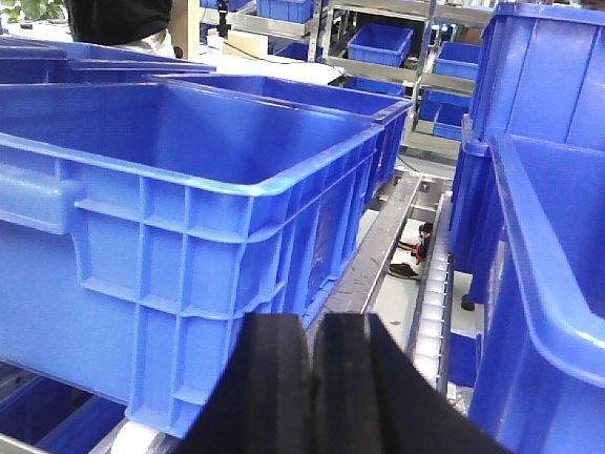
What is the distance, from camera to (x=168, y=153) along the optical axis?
71.5cm

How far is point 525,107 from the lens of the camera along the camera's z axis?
60.7cm

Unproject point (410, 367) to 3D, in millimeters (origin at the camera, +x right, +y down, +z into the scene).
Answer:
(20, 26, 96)

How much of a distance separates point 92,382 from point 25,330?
56mm

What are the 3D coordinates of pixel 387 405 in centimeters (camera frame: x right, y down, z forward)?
(1.3, 2.8, 8.4)

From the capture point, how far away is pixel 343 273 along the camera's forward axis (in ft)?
1.88

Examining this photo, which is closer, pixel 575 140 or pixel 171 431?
pixel 171 431

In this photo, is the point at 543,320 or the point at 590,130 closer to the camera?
the point at 543,320

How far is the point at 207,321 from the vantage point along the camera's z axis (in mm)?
302

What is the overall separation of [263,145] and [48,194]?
428 millimetres

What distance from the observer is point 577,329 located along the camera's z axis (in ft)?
0.59

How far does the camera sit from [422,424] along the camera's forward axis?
0.257 ft

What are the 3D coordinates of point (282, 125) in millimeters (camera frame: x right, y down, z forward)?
(-26, -129, 660)

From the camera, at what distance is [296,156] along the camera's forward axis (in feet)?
2.17

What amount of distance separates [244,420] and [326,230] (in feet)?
1.27

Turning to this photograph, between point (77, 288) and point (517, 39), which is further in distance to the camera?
point (517, 39)

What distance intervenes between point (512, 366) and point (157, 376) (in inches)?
8.06

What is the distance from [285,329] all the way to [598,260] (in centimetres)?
59.2

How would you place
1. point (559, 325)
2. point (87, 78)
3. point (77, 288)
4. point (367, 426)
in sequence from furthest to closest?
point (87, 78)
point (77, 288)
point (559, 325)
point (367, 426)

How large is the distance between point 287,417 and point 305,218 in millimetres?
278

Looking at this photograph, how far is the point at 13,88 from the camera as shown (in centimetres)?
46.2

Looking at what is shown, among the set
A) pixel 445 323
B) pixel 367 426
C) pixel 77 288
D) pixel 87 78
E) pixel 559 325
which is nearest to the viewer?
pixel 367 426

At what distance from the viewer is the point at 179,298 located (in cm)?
29.5
